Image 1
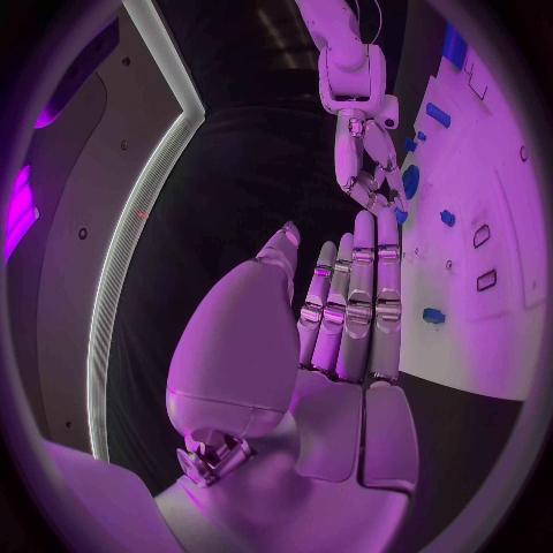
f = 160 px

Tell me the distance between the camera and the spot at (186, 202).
It's about 0.858 metres away.

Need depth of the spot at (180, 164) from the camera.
Estimated at 1.024 metres.

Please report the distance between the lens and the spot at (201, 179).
It's about 0.885 metres away.

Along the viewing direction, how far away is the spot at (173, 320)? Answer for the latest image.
About 0.666 metres from the camera.

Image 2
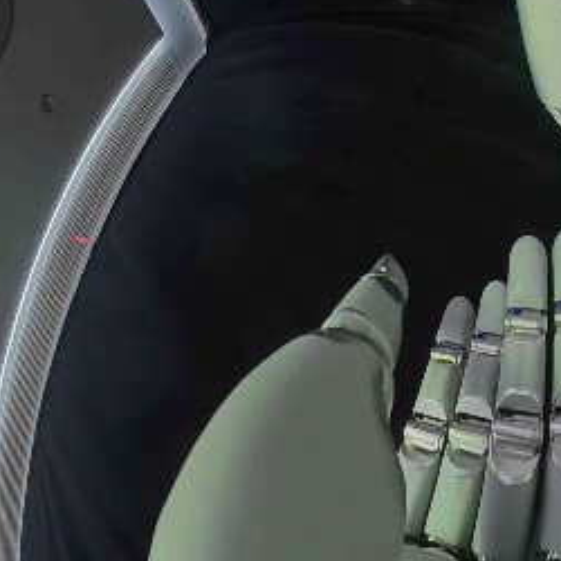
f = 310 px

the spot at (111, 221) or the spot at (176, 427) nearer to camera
I'd say the spot at (176, 427).

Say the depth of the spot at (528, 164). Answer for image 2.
I'd say 0.564 metres.

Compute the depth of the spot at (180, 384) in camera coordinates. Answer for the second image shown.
It's about 0.730 metres away.

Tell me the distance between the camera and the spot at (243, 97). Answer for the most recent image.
The depth is 1.133 metres.

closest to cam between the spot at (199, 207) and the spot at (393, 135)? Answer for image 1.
It's the spot at (393, 135).

